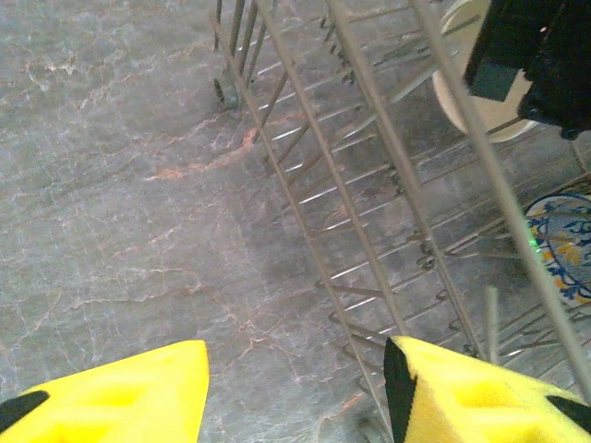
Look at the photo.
> Measure how far the rack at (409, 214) is from the gripper's fingertips. I need it in m. Round it.
I estimate 0.30 m.
> how far ahead of the gripper tips is the blue-patterned bowl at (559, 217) along its axis
I need it in m. Round it.
Approximately 0.24 m.
> Checking alignment with the blue-patterned bowl: does the arm go left or right?
Right, judging by the image.
